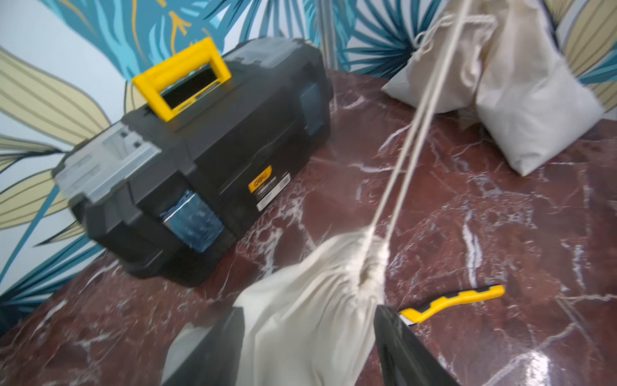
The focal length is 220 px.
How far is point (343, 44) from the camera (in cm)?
68.0
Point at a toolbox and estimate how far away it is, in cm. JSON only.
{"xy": [170, 184], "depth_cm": 24.5}
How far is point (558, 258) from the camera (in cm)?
27.7
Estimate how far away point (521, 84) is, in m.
0.33
